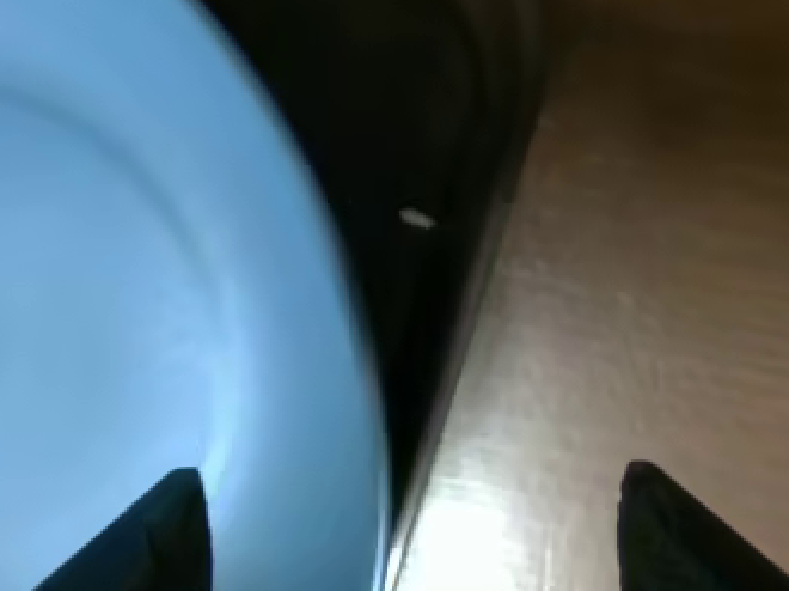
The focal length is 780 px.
Is the plate near (8,300) further left than the gripper is?
A) Yes B) No
A
Where along the depth axis is the plate near (8,300), counting from the camera?
A) 9.5 inches B) 6.5 inches
B
